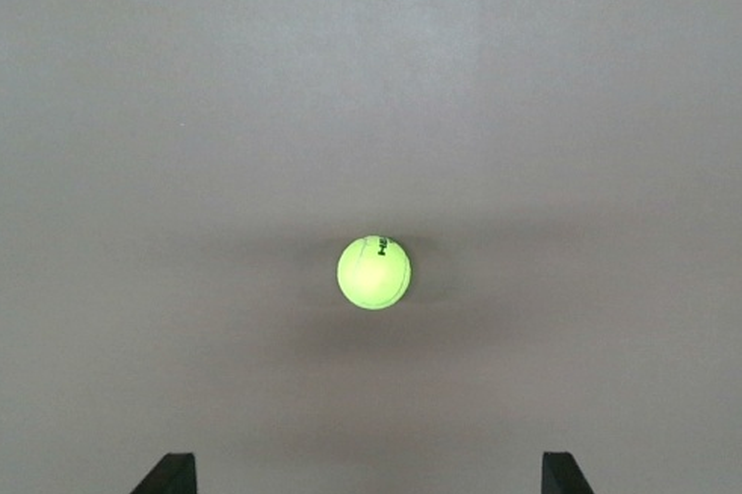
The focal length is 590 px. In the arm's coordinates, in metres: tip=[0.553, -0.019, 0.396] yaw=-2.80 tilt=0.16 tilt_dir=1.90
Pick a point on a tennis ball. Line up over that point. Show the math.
Tennis ball: pixel (375, 266)
Spot straight below the gripper: (397, 203)
Gap right in the picture ≈ -0.019 m
Gap up in the picture ≈ -0.040 m
Picture right, in the arm's axes = (cos(yaw), sin(yaw)) = (cos(-2.80), sin(-2.80)) = (-0.942, -0.335)
Picture up, in the arm's axes = (-sin(yaw), cos(yaw)) = (0.335, -0.942)
Move = gap right · picture right + gap up · picture up = -0.019 · (-0.942, -0.335) + (-0.040) · (0.335, -0.942) = (0.004, 0.044) m
Target = tip + move = (0.553, -0.019) + (0.004, 0.044) = (0.557, 0.025) m
Distance to move = √(0.004² + 0.044²) = 0.044 m
Already lined up (within 0.02 m)? 0.044 ≥ 0.02, so no
